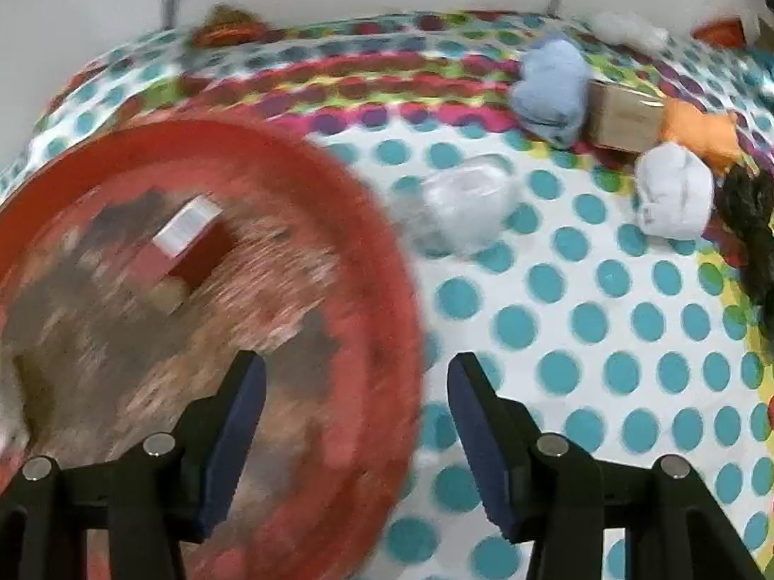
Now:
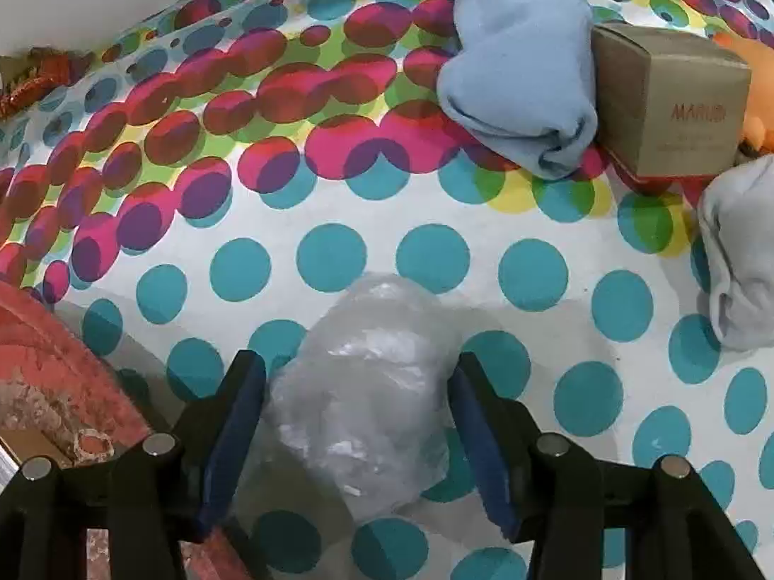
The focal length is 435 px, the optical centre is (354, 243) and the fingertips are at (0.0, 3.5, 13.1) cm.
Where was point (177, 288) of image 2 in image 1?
[351, 155]
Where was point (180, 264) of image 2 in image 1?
[353, 144]
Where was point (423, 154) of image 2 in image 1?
[496, 125]
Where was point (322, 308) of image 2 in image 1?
[436, 175]
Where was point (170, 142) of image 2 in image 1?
[350, 90]
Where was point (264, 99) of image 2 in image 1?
[412, 83]
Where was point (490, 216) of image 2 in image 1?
[526, 157]
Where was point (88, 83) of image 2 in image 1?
[284, 46]
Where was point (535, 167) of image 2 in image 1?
[550, 139]
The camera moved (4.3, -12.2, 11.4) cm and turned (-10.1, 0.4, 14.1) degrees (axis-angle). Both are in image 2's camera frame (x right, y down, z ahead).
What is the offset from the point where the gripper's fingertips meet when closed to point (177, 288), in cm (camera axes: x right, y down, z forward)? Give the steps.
Match in image 1: (351, 155)
Lens distortion: small
Without the rotation = (351, 155) rotated by (10.1, -0.4, -14.1) degrees = (316, 76)
Parallax in y = 76 - 288 = -212 px
Pixels from centre = 76 - 243 = -167 px
Depth = (focal length * move down - pixels from centre * move ahead) / parallax = (435 * (-12.2) - (-167) * 11.4) / (-212) = (-5307 - (-1903.8)) / (-212) = -3403.2 / (-212) = 16.1 cm
Right of the camera ≈ -7.0 cm
Down from the camera ≈ 1.8 cm
From the fingertips = (right, down, depth) - fingertips = (-7.0, 1.8, 16.1) - (0.0, 3.5, 13.1) = (-7.0, -1.7, 3.0) cm
Is that point where the fingertips would close? no
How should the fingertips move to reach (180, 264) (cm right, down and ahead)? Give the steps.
Match in image 1: (353, 144)
Lens distortion: small
Without the rotation = (353, 144) rotated by (10.1, -0.4, -14.1) degrees = (315, 64)
Parallax in y = 64 - 264 = -200 px
Pixels from centre = 64 - 243 = -179 px
Depth = (focal length * move down - pixels from centre * move ahead) / parallax = (435 * (-12.2) - (-179) * 11.4) / (-200) = (-5307 - (-2040.6)) / (-200) = -3266.4 / (-200) = 16.3 cm
Right of the camera ≈ -7.0 cm
Down from the camera ≈ 0.8 cm
From the fingertips = (right, down, depth) - fingertips = (-7.0, 0.8, 16.3) - (0.0, 3.5, 13.1) = (-7.0, -2.7, 3.2) cm
Is that point where the fingertips would close? no
